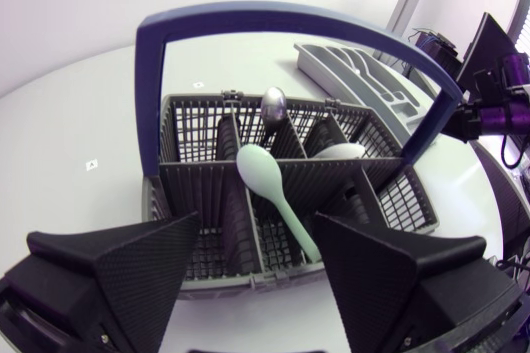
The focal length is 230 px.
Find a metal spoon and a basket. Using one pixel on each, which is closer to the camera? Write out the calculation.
Metal spoon: pixel (273, 100), depth ~ 19.2 cm
Basket: pixel (249, 258), depth ~ 12.8 cm
Comparison: 12.8 < 19.2
Closer: basket
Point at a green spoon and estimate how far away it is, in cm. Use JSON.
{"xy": [258, 166], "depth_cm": 14.2}
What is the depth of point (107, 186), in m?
0.234
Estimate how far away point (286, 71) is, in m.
0.486
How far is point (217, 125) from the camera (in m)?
0.206
